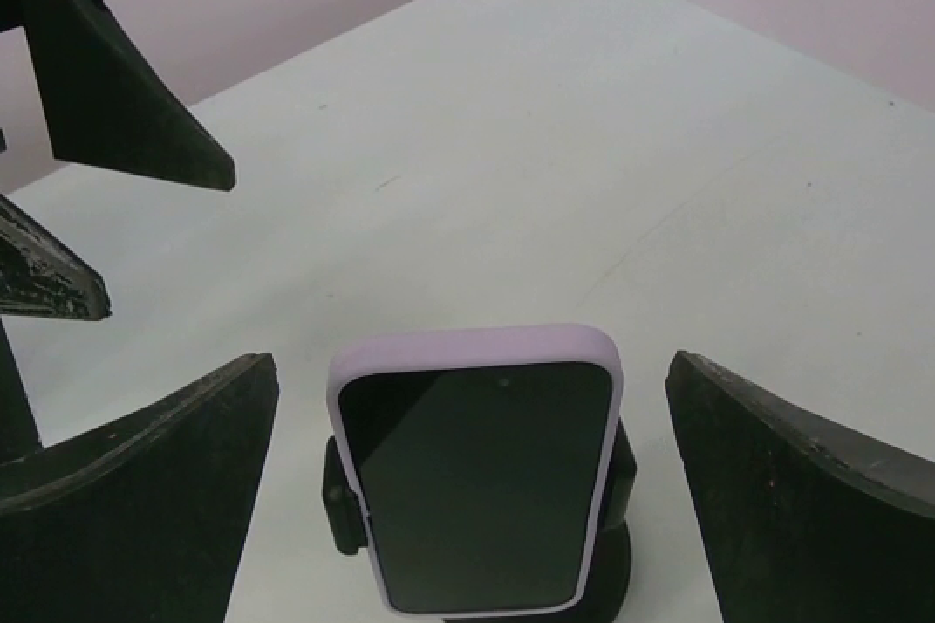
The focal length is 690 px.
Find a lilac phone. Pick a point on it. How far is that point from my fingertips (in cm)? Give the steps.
Where the fingertips would meet: pixel (469, 368), depth: about 14.9 cm
Lilac phone: pixel (477, 433), depth: about 18.5 cm
Forward = object depth - fingertip depth = 18.5 - 14.9 = 3.6 cm
Right of the fingertips: about 0.2 cm
Down from the fingertips: about 2.2 cm
Total distance = sqrt(forward^2 + right^2 + down^2) = sqrt(3.6^2 + 0.2^2 + 2.2^2) = 4.2 cm
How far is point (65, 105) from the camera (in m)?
0.258
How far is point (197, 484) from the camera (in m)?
0.110
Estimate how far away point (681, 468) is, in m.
0.392
